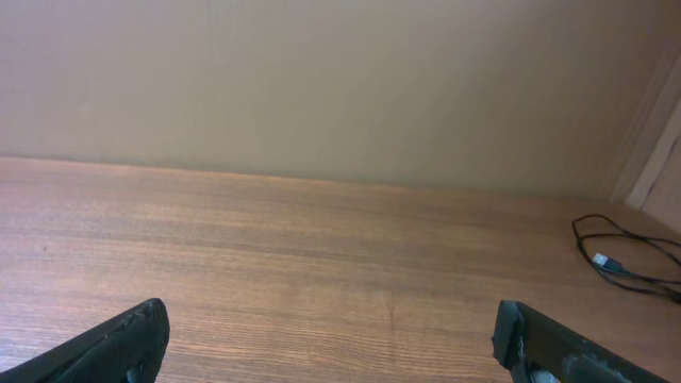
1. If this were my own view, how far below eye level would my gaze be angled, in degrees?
26°.
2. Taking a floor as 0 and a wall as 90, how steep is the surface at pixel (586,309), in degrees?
0°.
